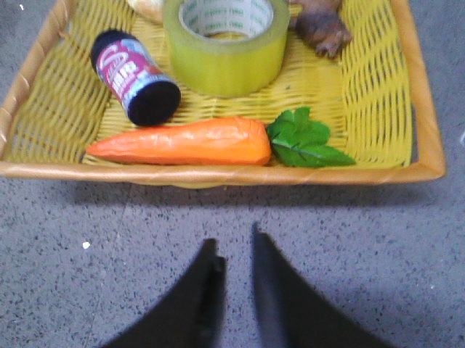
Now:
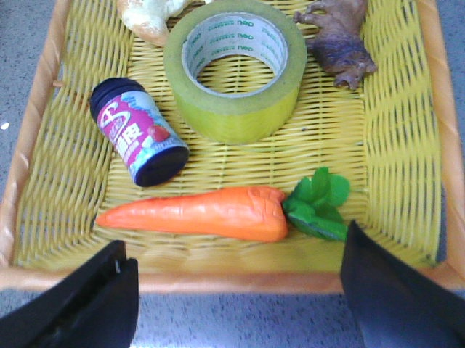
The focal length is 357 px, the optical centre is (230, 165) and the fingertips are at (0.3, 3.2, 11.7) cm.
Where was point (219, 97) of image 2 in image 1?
[211, 41]
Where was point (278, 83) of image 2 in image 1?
[265, 34]
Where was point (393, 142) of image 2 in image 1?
[368, 88]
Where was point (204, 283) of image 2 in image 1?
[189, 172]
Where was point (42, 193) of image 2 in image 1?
[38, 114]
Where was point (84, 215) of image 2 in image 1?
[75, 147]
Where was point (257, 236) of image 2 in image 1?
[241, 157]
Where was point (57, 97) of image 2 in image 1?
[62, 45]
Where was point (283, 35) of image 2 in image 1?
[270, 1]
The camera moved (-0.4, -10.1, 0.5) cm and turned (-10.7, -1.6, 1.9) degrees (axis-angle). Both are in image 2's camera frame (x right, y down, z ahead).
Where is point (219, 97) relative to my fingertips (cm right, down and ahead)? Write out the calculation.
In image 1: (211, 41)
Lens distortion: small
With the camera's turn undone = (211, 41) rotated by (10.7, 1.6, -1.9) degrees = (214, -39)
Parallax in y = -39 − 97 = -136 px
Pixels from centre = -39 − 165 = -204 px
Depth = (focal length × move down − pixels from centre × move ahead) ÷ parallax = (357 × (-10.1) − (-204) × 0.5) ÷ (-136) = (-3605.7 − (-102)) ÷ (-136) = -3503.7 ÷ (-136) = 25.8 cm
Right of the camera = (x − centre x) × depth ÷ focal length = (219 − 230) × 25.8 ÷ 357 = -0.8 cm
Down from the camera = (y − centre y) × depth ÷ focal length = (97 − 165) × 25.8 ÷ 357 = -4.9 cm
Offset = (right, down, depth) − fingertips = (-0.8, -4.9, 25.8) − (0.3, 3.2, 11.7) = (-1.1, -8.1, 14.1) cm
Would the fingertips close on that exact spot? no
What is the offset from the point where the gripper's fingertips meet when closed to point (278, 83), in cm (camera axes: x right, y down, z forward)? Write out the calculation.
In image 1: (265, 34)
Lens distortion: small
With the camera's turn undone = (265, 34) rotated by (10.7, 1.6, -1.9) degrees = (273, -50)
Parallax in y = -50 − 83 = -133 px
Pixels from centre = -50 − 165 = -215 px
Depth = (focal length × move down − pixels from centre × move ahead) ÷ parallax = (357 × (-10.1) − (-215) × 0.5) ÷ (-133) = (-3605.7 − (-107.5)) ÷ (-133) = -3498.2 ÷ (-133) = 26.3 cm
Right of the camera = (x − centre x) × depth ÷ focal length = (278 − 230) × 26.3 ÷ 357 = 3.5 cm
Down from the camera = (y − centre y) × depth ÷ focal length = (83 − 165) × 26.3 ÷ 357 = -6.0 cm
Offset = (right, down, depth) − fingertips = (3.5, -6.0, 26.3) − (0.3, 3.2, 11.7) = (3.2, -9.2, 14.6) cm
Would the fingertips close on that exact spot? no
